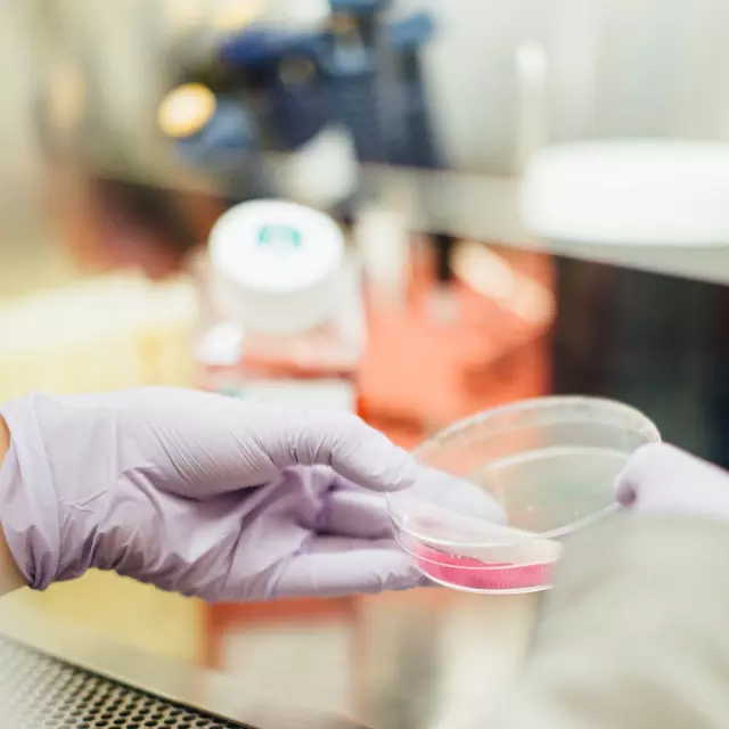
[request] Before I pick it up, is the white bottle cap wider than 2.8 centimetres? (Y/N)
[reply] Y
[request] Tell me how far into the scene the white bottle cap sits, measured from the camera. Reply in plain English.
[reply] About 58.0 centimetres.
[request] Can you estimate how far the petri dish at pixel x=515, y=490 is from the white bottle cap at pixel x=277, y=264? Reply in plain English.
[reply] ~15.8 centimetres
[request] Need the petri dish at pixel x=515, y=490's length. Reply in plain English.
[reply] Somewhere around 8.7 centimetres.
